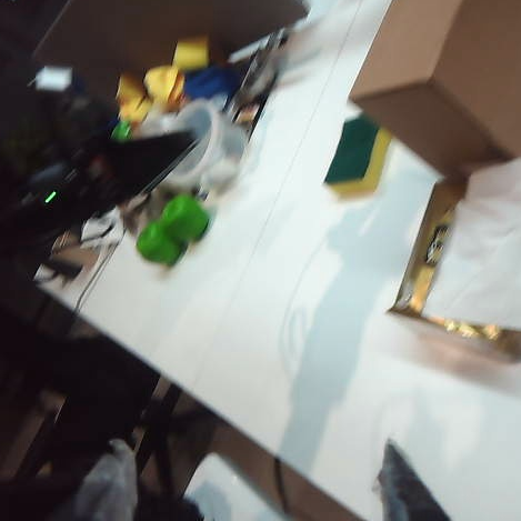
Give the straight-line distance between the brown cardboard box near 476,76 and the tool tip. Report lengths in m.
0.330 meters
